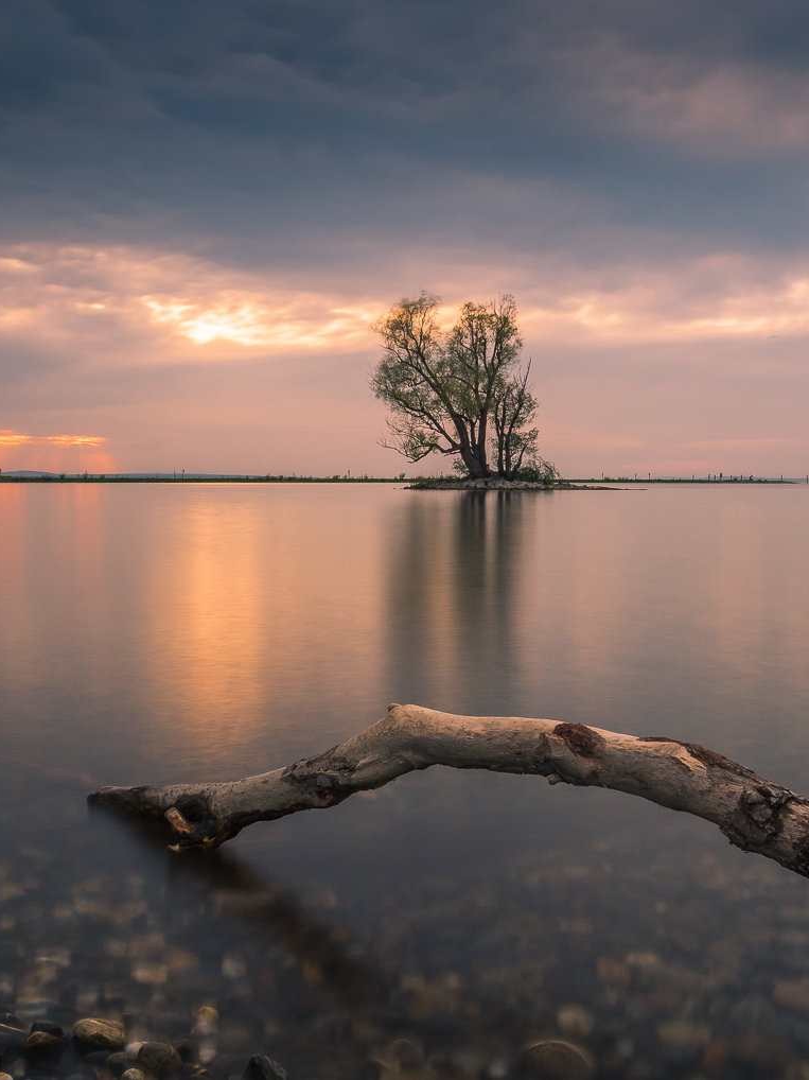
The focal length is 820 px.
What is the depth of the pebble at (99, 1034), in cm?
316.6
